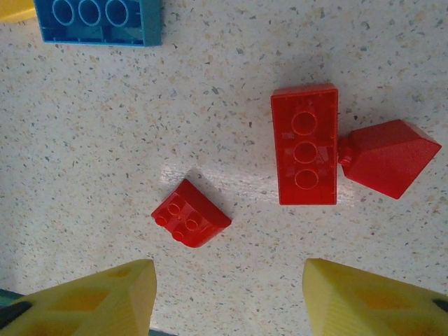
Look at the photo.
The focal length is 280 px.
lens-to-blue lego at 98,21 distance (mm) = 141
farther from viewpoint the small red lego at 190,213 vs the long red lego at 304,145 = small red lego
the surface at 74,66 z-depth (mm) = 180
